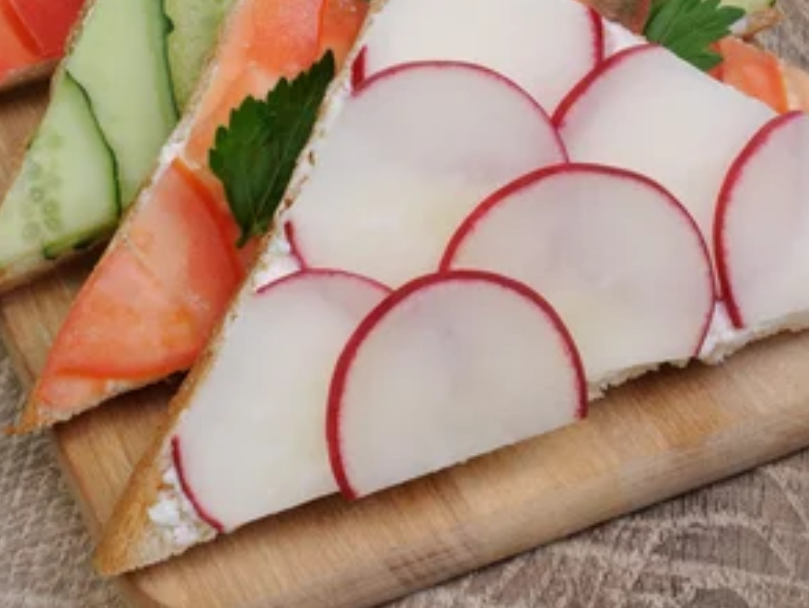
The estimate for the length of the red radish slice at (412, 167) is 43 mm.
Looking through the camera, the red radish slice at (412, 167) is about 528 mm away.
The radish sandwich appears at a camera distance of 524 mm.
